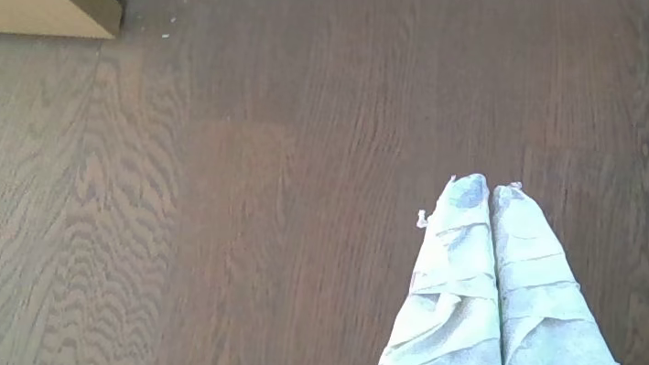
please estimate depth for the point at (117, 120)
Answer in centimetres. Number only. 79.4
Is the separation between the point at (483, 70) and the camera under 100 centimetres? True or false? True.
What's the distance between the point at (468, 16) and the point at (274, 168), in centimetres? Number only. 30.4
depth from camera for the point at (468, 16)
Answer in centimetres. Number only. 73.5
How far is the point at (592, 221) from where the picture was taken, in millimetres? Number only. 649
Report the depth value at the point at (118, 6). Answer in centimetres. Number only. 79.9
